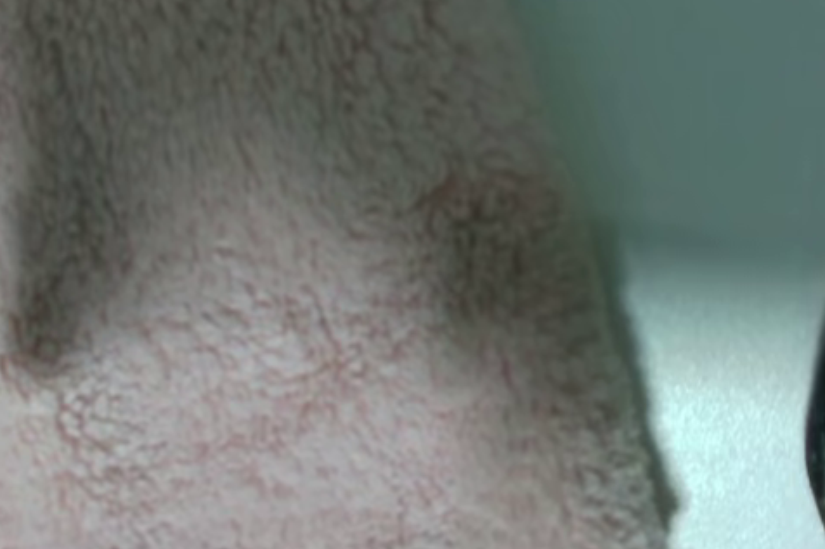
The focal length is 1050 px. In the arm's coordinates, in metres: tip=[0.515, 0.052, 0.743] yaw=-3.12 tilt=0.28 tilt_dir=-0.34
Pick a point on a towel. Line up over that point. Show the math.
Towel: at (165, 132)
Spot straight below the gripper: (379, 417)
Offset right in the picture ≈ -0.026 m
Offset up in the picture ≈ 0.033 m
Picture right, in the arm's axes = (cos(yaw), sin(yaw)) = (cos(-3.12), sin(-3.12)) = (-1.000, -0.022)
Picture up, in the arm's axes = (-sin(yaw), cos(yaw)) = (0.022, -1.000)
Move = offset right × picture right + offset up × picture up = -0.026 × (-1.000, -0.022) + 0.033 × (0.022, -1.000) = (0.027, -0.032) m
Goal = tip + move = (0.515, 0.052) + (0.027, -0.032) = (0.542, 0.020) m
Length of the move = √(0.027² + (-0.032)²) = 0.042 m
Lined up to begin with (within 0.02 m)? 0.042 ≥ 0.02, so no
